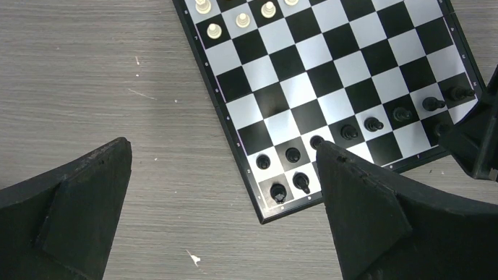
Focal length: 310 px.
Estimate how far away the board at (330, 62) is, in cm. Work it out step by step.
True size ~ 27.8 cm
Edge pixels: (216, 108), (455, 13)
Size in pixels = sqrt((455 - 216)**2 + (108 - 13)**2) = 257 px
Distance from the camera = focal length * true size / size in pixels = 310 * 27.8 / 257 = 33.5 cm
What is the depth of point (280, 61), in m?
0.345
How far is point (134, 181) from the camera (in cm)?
37.3
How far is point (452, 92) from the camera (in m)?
0.330
